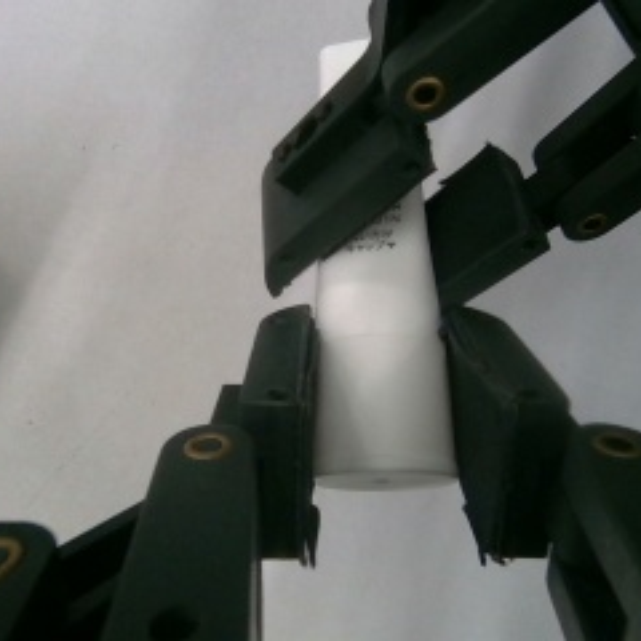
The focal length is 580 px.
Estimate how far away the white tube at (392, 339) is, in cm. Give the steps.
Actual span ≈ 1.6 cm
Opposite edges: (323, 346), (437, 335)
Span in pixels = √((437 - 323)² + (346 - 335)²) = 115 px
Distance from the camera = focal length × actual span / span in pixels = 580 × 1.6 / 115 = 8.1 cm
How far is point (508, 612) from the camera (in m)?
0.160
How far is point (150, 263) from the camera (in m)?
0.174
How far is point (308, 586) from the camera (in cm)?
16.0
